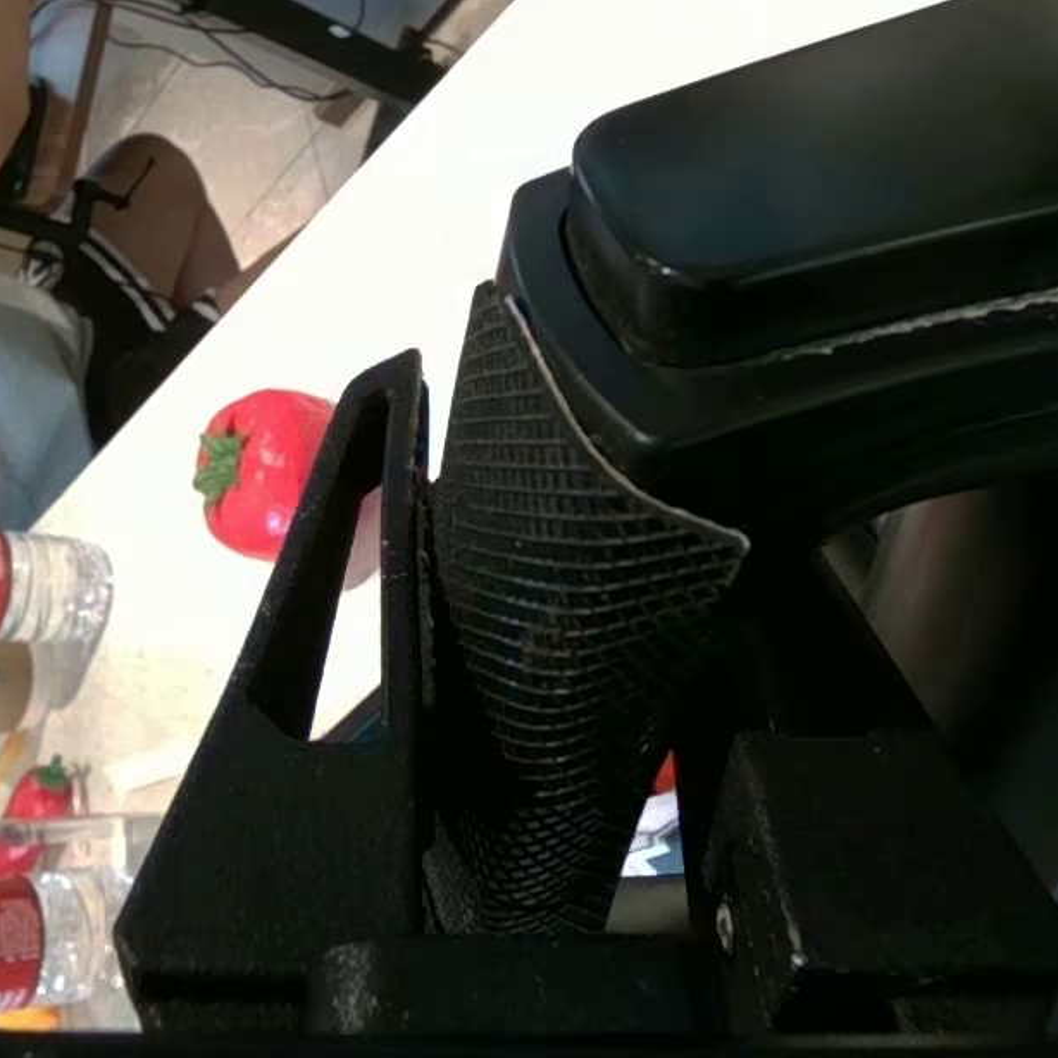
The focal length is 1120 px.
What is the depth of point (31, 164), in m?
1.07
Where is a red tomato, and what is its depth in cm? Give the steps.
Pixel: (264, 431)
Edge pixels: (223, 543), (280, 389)
Size in pixels = sqrt((280 - 223)^2 + (543 - 389)^2) = 164 px
Physical size: about 6.9 cm
Distance = focal length * physical size / size in pixels = 1120 * 6.9 / 164 = 47.1 cm
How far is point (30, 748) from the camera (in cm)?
72.3
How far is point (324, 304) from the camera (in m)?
0.54
